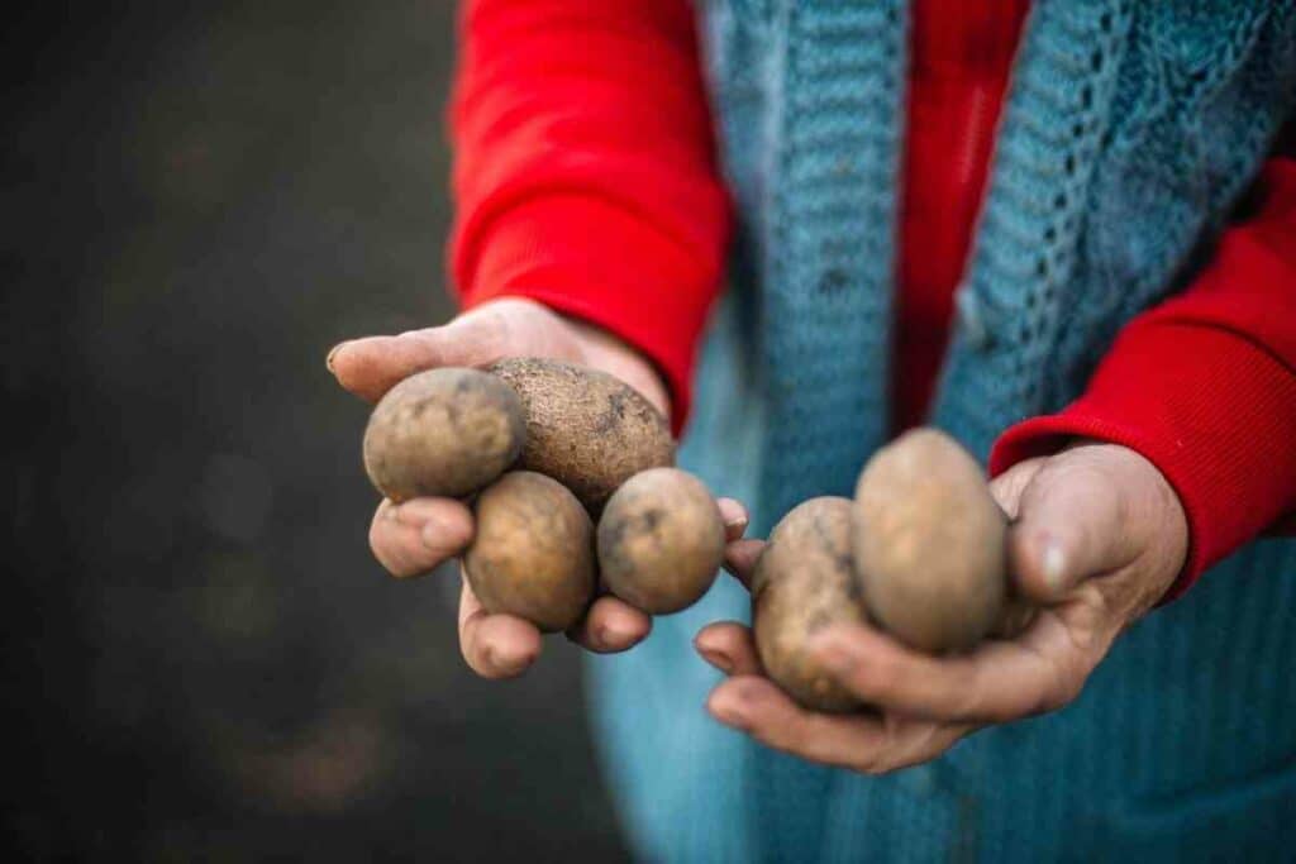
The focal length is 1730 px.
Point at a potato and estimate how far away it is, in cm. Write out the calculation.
Location: (929, 543)
Edges: (911, 432), (948, 649)
Span in pixels = √((948 - 911)² + (649 - 432)²) = 220 px
Physical span ≈ 7.5 cm
Depth = focal length × physical span / span in pixels = 1730 × 7.5 / 220 = 59.0 cm
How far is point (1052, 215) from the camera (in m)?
0.710
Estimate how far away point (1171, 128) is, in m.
0.700
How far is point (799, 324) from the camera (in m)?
0.791
